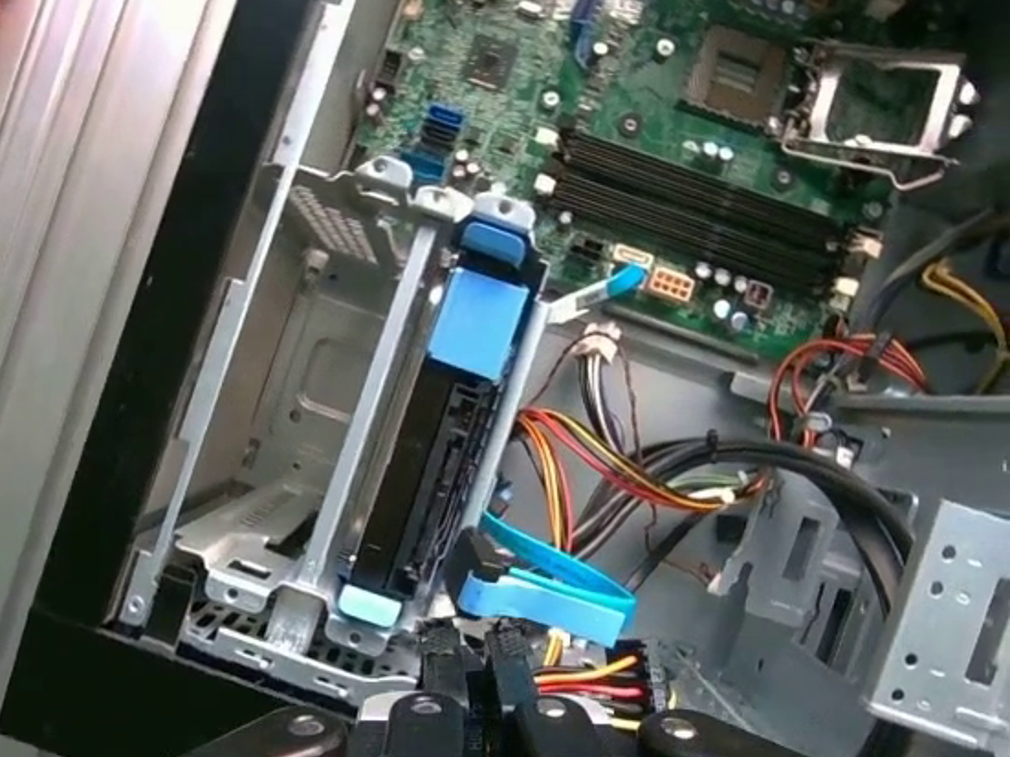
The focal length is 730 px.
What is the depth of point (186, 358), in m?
0.18
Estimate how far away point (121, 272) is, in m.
0.36
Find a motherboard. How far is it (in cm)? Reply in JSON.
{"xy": [699, 107], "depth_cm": 33.4}
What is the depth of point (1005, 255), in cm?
34.1
